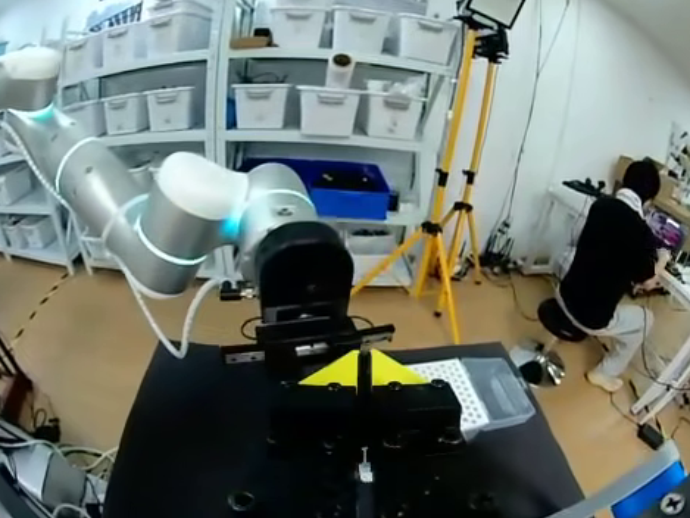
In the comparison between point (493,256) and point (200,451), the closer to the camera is point (200,451).
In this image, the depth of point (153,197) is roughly 28 cm.
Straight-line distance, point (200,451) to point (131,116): 173 cm.
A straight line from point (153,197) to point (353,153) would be 184 cm long.
